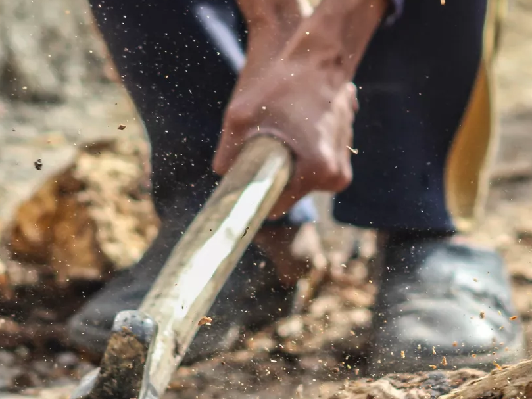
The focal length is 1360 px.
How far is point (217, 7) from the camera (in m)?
0.99
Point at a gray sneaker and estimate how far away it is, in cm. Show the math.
Position in the image: (442, 308)
Edges: (377, 299), (519, 320)
Size in pixels = sqrt((519 - 377)^2 + (320 - 299)^2) = 144 px
Real size: about 11.9 cm
Distance from the camera = focal length * real size / size in pixels = 1360 * 11.9 / 144 = 112.4 cm
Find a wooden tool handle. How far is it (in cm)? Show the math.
Position in the image: (211, 252)
Edges: (146, 384), (275, 138)
Size in pixels = sqrt((275 - 146)^2 + (384 - 138)^2) = 278 px
Real size: about 17.6 cm
Distance from the camera = focal length * real size / size in pixels = 1360 * 17.6 / 278 = 86.1 cm
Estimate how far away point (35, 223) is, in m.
1.23
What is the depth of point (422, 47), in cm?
116.1
